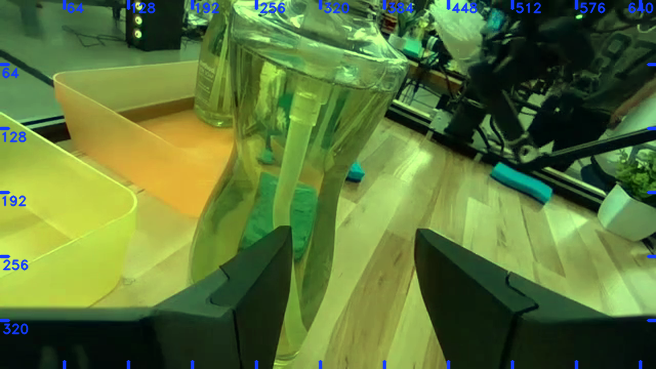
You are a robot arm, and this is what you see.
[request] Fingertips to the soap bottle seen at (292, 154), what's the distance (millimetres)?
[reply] 38
